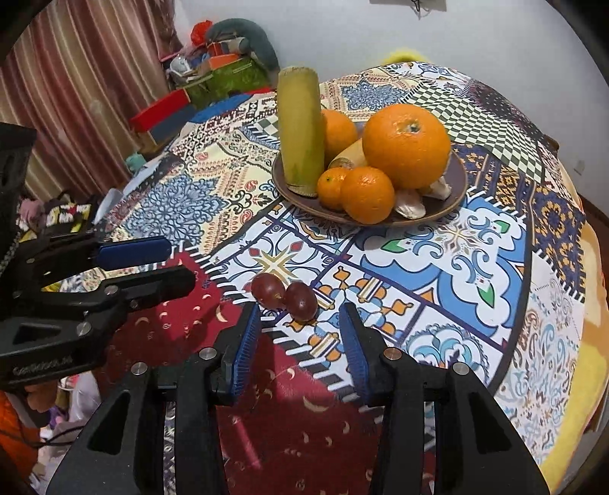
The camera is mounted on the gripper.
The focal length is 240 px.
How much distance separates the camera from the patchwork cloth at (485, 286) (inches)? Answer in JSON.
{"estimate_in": 4.6}
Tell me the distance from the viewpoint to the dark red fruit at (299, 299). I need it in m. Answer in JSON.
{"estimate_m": 0.133}
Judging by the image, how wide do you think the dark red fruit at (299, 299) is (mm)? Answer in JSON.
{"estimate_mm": 18}
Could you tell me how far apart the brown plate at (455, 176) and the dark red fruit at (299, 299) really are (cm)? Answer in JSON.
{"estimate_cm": 17.6}
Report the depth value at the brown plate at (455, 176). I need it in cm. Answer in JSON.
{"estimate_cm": 17.0}
